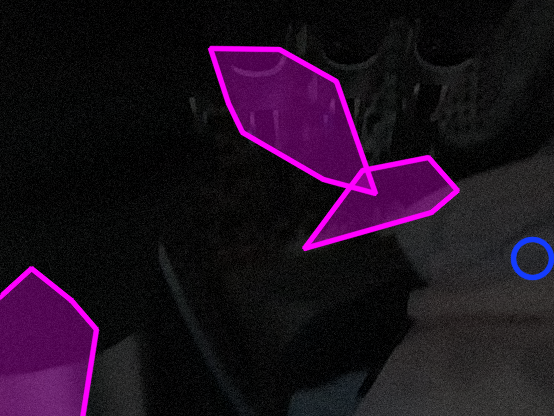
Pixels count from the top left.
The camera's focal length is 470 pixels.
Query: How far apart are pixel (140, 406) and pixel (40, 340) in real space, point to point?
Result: 23 mm.
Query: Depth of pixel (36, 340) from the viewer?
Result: 63 mm.
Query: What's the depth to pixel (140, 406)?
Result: 77 mm.
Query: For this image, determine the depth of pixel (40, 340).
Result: 63 mm.
